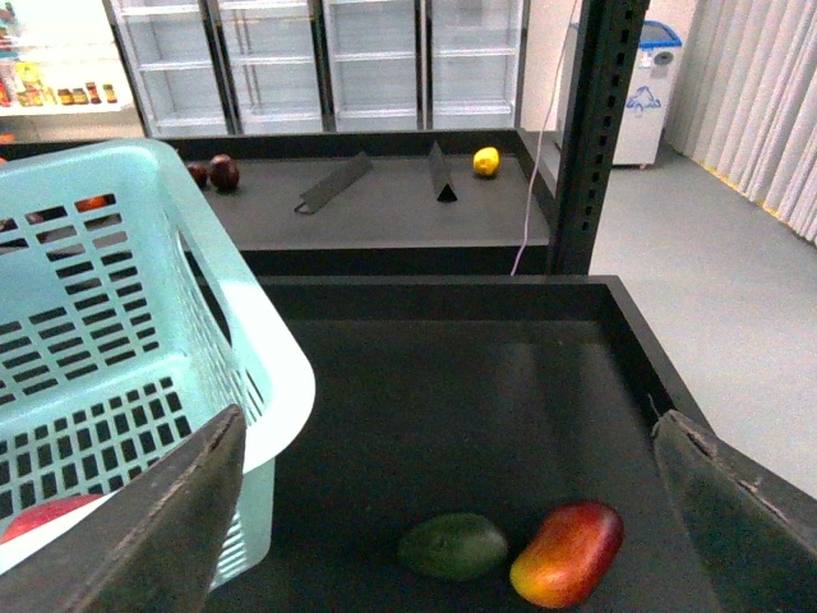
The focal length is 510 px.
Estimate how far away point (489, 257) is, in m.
0.879
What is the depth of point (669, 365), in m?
0.621
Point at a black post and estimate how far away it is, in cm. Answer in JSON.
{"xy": [600, 128], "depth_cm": 67.7}
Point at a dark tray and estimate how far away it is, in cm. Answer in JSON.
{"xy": [447, 370], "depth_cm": 72.0}
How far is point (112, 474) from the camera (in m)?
0.383
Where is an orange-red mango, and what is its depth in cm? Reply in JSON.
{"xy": [564, 553], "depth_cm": 43.2}
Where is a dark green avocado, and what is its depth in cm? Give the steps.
Pixel: (453, 545)
Edges: (396, 553), (505, 542)
Size in pixels = sqrt((505 - 396)^2 + (553 - 542)^2) = 110 px
Real size: about 10.1 cm
Distance = focal length * real size / size in pixels = 510 * 10.1 / 110 = 46.8 cm
